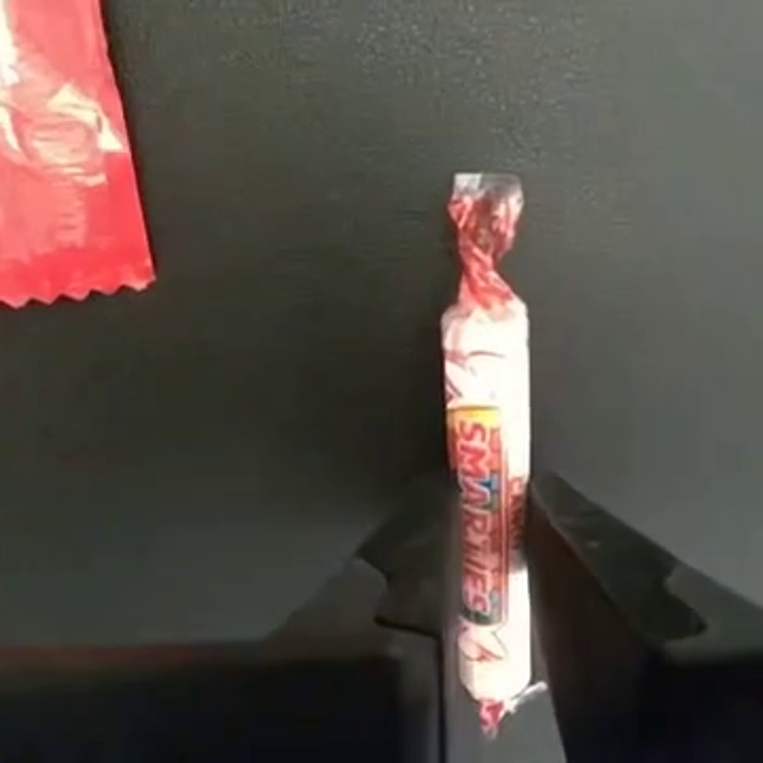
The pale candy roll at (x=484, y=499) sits 0.5 inches from the gripper's fingertips.
